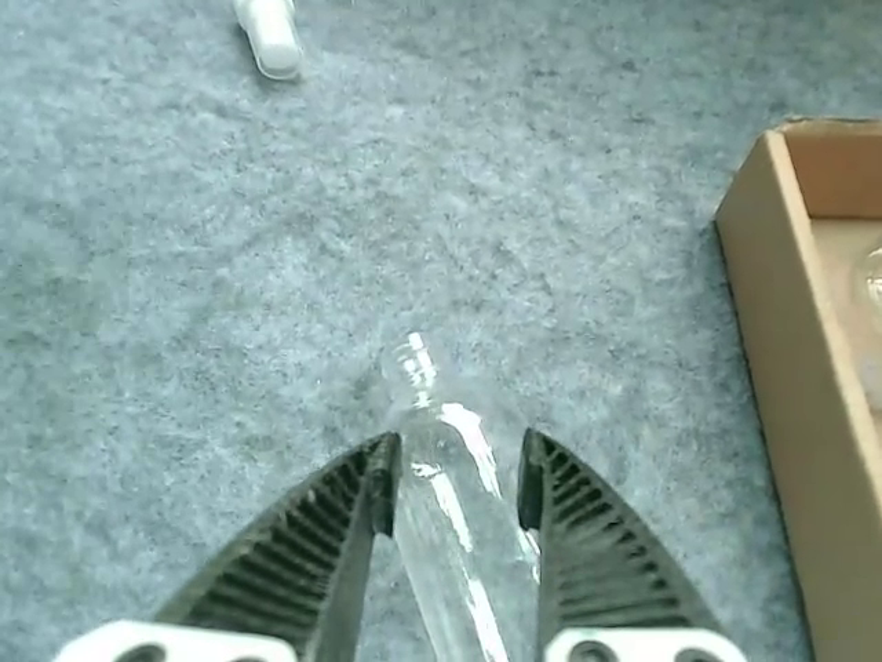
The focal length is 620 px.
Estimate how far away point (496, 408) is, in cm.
18.6
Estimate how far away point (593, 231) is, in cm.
21.4
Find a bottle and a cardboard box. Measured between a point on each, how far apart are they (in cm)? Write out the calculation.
Bottle: at (470, 559), depth ≈ 16.7 cm
Cardboard box: at (801, 210), depth ≈ 16.9 cm
Difference across the image ≈ 13.0 cm
Depth difference = 16.9 - 16.7 = 0.2 cm
Distance = √(difference across the image² + depth difference²) = √(13.0² + 0.2²) = 13.0 cm
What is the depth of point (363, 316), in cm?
19.7
